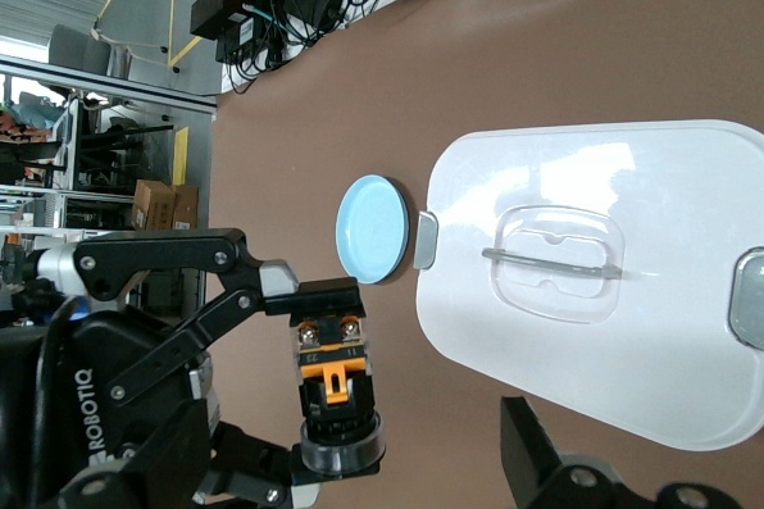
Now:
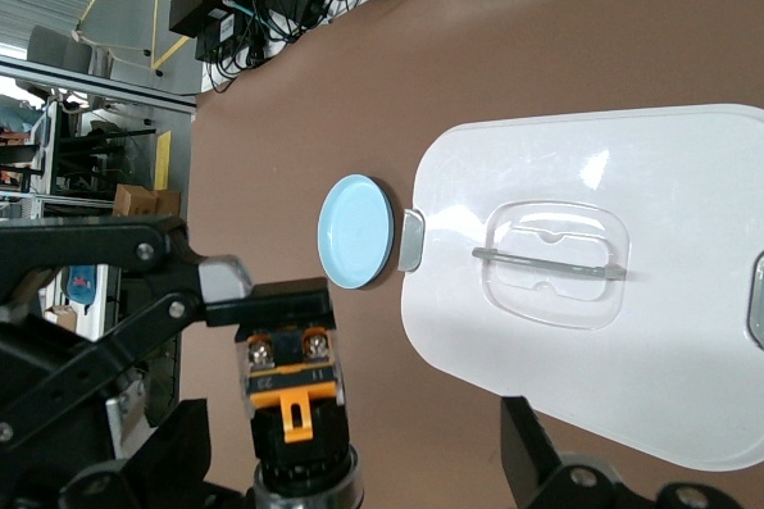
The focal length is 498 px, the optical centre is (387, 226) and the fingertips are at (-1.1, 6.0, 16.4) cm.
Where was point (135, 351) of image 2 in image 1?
[213, 334]
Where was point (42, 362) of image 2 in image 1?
[143, 341]
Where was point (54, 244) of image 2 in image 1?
[154, 252]
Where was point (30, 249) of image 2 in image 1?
[136, 256]
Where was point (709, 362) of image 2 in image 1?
[694, 353]
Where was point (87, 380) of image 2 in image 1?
[179, 354]
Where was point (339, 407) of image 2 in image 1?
[367, 377]
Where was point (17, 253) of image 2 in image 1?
[127, 259]
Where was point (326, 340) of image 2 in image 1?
[357, 326]
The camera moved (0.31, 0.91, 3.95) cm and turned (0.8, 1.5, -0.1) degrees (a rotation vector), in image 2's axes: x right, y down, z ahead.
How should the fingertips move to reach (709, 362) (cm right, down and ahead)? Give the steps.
In image 1: (694, 353)
Lens distortion: small
Corrected for the turn = (694, 353) rotated by (-0.8, -1.5, 0.1) degrees = (677, 359)
Shift in x = 677 - 709 = -32 px
Pixels from centre = 677 - 387 = 290 px
Depth = (focal length * move right - pixels from centre * move ahead) / shift = (498 * 0.31 - 290 * 3.95) / (-32) = (154.38 - 1145.5) / (-32) = -991.12 / (-32) = 31.0 cm
Right of the camera ~ 20.3 cm
Down from the camera ~ 8.6 cm
Offset = (right, down, depth) - fingertips = (20.3, 8.6, 31.0) - (-1.1, 6.0, 16.4) = (21.4, 2.6, 14.6) cm
Would the fingertips close on that exact spot? no
